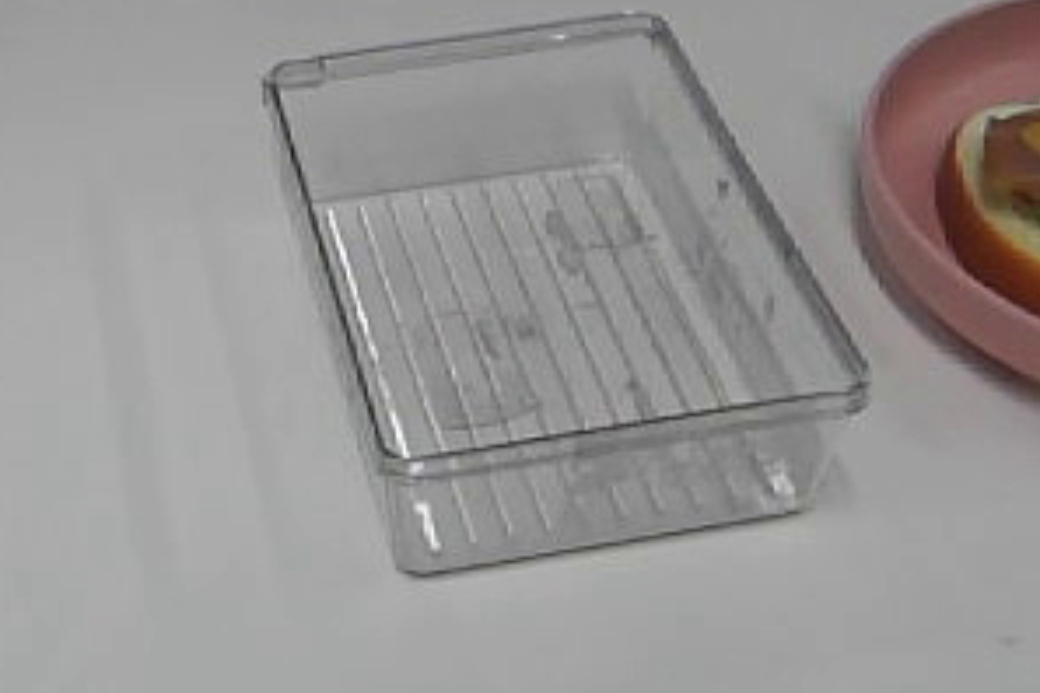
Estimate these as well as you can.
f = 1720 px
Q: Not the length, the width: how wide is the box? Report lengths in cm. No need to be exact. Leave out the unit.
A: 13
